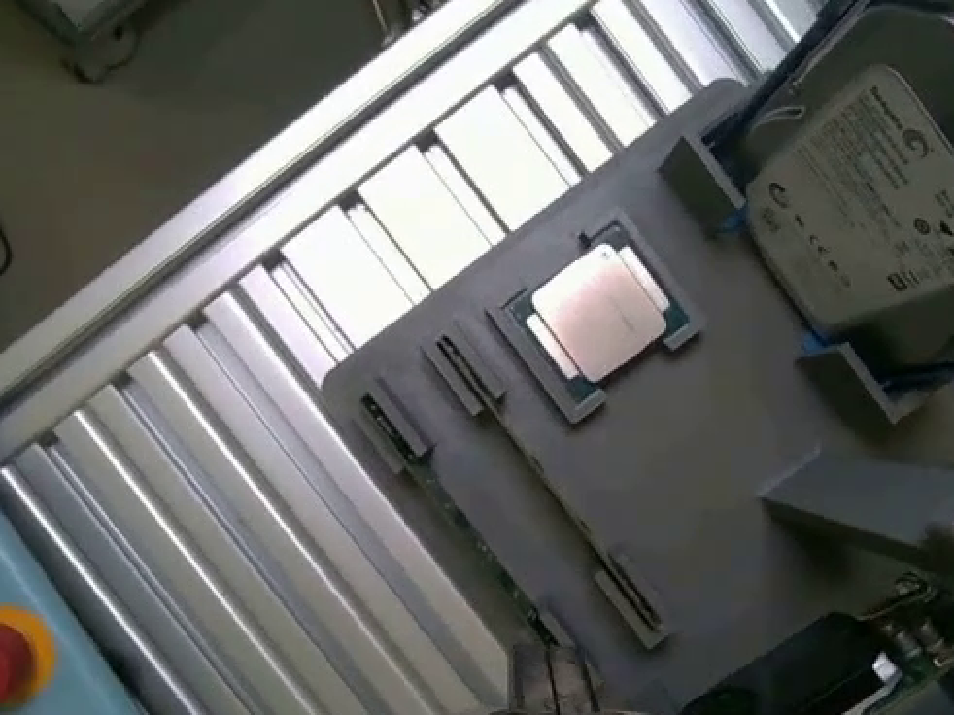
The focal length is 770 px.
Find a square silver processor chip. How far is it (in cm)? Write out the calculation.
Pixel: (595, 315)
Opposite edges: (548, 352), (648, 275)
Span in pixels = sqrt((648 - 548)^2 + (352 - 275)^2) = 126 px
Physical span: about 4.8 cm
Depth = focal length * physical span / span in pixels = 770 * 4.8 / 126 = 29.3 cm
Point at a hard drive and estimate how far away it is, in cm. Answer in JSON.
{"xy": [912, 164], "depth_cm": 19.4}
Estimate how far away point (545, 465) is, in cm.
30.7
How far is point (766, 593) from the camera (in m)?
0.308
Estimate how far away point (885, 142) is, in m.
0.198
